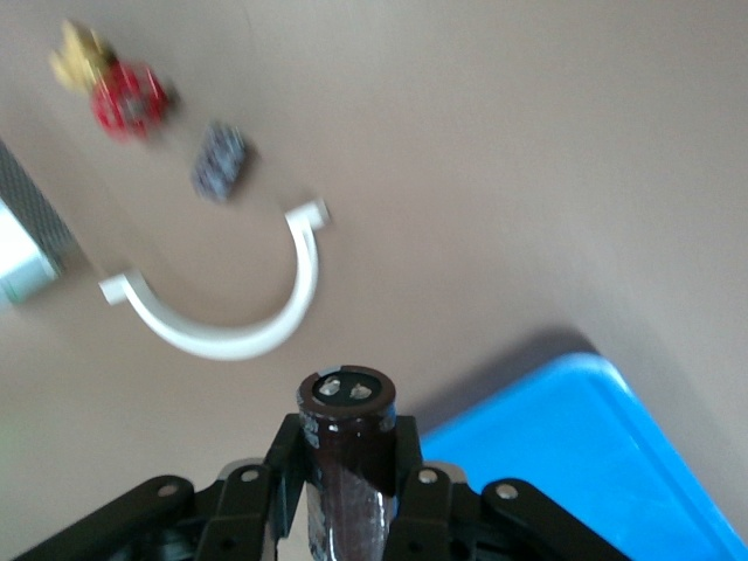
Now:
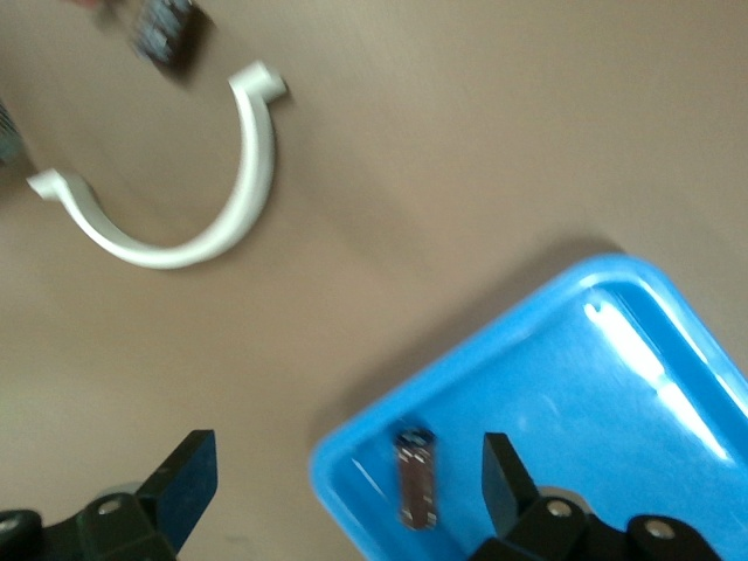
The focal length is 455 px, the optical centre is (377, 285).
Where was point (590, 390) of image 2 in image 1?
[557, 431]
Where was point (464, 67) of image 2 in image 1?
[477, 206]
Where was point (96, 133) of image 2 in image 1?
[150, 238]
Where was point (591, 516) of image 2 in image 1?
on the gripper
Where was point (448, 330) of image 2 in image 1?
[456, 392]
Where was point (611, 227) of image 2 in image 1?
[579, 324]
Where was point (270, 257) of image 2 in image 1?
[314, 340]
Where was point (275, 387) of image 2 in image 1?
hidden
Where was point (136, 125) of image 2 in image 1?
[188, 234]
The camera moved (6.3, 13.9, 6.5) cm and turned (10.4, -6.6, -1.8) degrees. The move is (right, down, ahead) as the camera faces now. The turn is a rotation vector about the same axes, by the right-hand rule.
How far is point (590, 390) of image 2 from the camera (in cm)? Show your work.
In image 1: (557, 431)
Lens distortion: small
With the camera's turn undone = (557, 431) rotated by (-10.4, 6.6, 1.8) degrees = (633, 548)
Parallax in y = 548 - 390 = 158 px
Pixels from centre = 548 - 285 = 263 px
Depth = (focal length × move down - pixels from centre × move ahead) / parallax = (455 × 13.9 - 263 × 6.5) / 158 = (6324.5 - 1709.5) / 158 = 4615 / 158 = 29.2 cm
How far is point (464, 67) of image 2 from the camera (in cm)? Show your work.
In image 1: (477, 206)
Lens distortion: small
With the camera's turn undone = (477, 206) rotated by (-10.4, 6.6, 1.8) degrees = (533, 292)
Parallax in y = 292 - 67 = 225 px
Pixels from centre = 292 - 285 = 7 px
Depth = (focal length × move down - pixels from centre × move ahead) / parallax = (455 × 13.9 - 7 × 6.5) / 225 = (6324.5 - 45.5) / 225 = 6279 / 225 = 27.9 cm
